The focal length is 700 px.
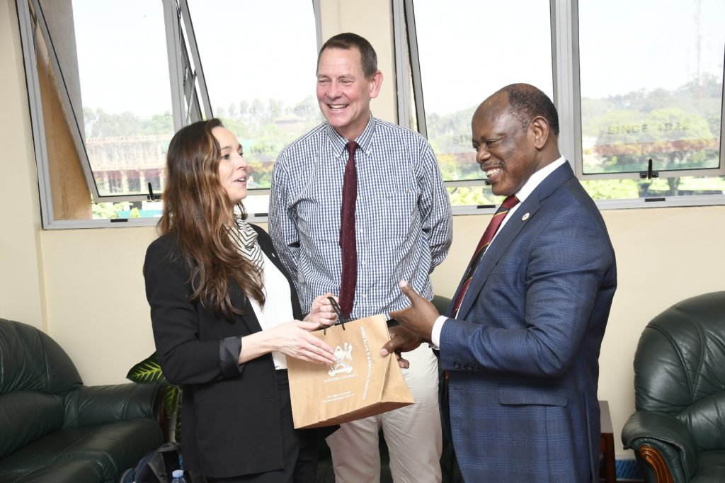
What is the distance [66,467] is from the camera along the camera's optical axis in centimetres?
337

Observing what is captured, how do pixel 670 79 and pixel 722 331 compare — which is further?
pixel 670 79

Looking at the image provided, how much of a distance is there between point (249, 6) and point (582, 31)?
2.22m

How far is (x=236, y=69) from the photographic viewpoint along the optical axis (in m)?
4.98

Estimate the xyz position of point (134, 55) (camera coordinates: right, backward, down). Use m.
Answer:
(-1.61, -4.98, -1.31)

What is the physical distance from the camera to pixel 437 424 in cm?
257

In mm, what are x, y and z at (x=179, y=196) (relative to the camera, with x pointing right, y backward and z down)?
(-501, -1927, -123)

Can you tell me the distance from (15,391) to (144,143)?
1910 mm

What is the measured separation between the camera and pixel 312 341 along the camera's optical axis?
1812mm

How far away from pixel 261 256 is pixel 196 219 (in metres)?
0.22

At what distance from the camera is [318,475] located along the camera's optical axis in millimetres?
3449

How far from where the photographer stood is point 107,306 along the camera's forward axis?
4.58 meters

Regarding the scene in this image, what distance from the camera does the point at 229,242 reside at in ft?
6.32

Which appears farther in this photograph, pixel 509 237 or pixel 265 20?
pixel 265 20

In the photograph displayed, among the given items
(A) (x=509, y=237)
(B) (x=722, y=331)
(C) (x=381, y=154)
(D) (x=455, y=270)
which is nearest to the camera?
(A) (x=509, y=237)

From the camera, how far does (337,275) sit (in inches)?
98.3

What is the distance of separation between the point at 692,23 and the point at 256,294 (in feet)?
11.3

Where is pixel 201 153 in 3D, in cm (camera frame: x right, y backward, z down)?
(-44, -194, -24)

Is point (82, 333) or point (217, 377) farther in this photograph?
point (82, 333)

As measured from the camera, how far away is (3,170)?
449cm

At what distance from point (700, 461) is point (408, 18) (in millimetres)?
2989

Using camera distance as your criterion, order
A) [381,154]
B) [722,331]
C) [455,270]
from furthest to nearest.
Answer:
[455,270]
[722,331]
[381,154]

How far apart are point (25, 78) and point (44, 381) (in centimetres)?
195
